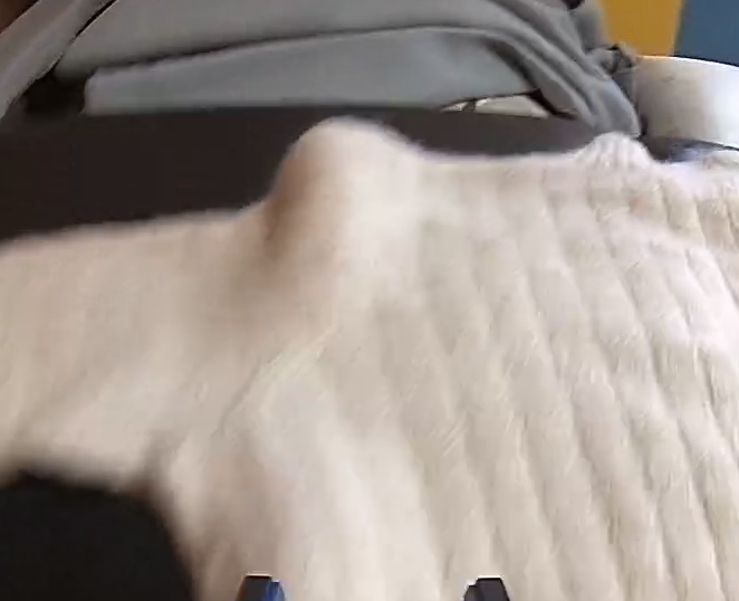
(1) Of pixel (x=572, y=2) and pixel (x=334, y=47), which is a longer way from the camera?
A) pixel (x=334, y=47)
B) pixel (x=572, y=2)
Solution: B
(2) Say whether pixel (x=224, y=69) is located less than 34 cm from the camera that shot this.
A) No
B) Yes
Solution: A
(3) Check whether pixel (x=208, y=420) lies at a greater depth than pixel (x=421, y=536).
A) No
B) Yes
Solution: B
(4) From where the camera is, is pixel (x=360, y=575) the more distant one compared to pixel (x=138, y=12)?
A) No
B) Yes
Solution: A
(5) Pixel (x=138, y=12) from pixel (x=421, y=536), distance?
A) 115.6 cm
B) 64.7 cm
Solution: B
